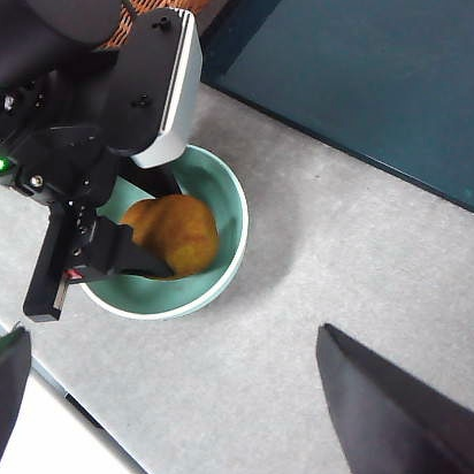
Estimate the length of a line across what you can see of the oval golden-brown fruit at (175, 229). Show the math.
True span: about 5.9 cm
Edge pixels: (147, 199), (209, 265)
Span in pixels = sqrt((209 - 147)^2 + (265 - 199)^2) = 91 px
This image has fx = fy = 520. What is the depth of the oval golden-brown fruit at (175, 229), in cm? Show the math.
Distance from the camera = focal length * true span / span in pixels = 520 * 5.9 / 91 = 33.7 cm
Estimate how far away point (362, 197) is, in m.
0.353
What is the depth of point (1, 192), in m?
0.445
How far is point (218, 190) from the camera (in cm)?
35.2
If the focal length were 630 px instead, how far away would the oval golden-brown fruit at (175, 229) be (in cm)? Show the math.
Distance from the camera = focal length * true span / span in pixels = 630 * 5.9 / 91 = 40.8 cm
